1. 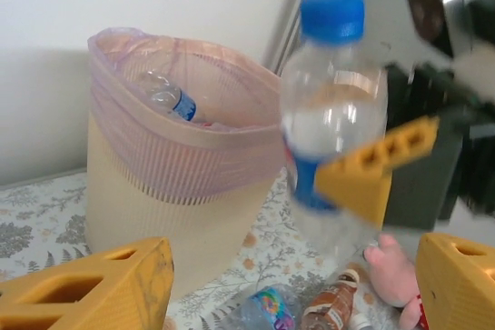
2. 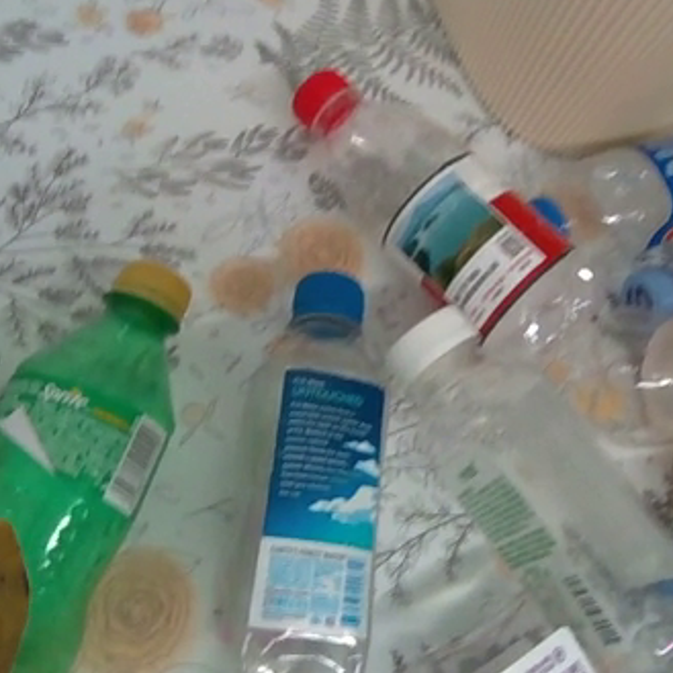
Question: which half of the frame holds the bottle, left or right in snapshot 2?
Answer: left

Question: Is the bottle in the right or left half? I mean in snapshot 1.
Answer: right

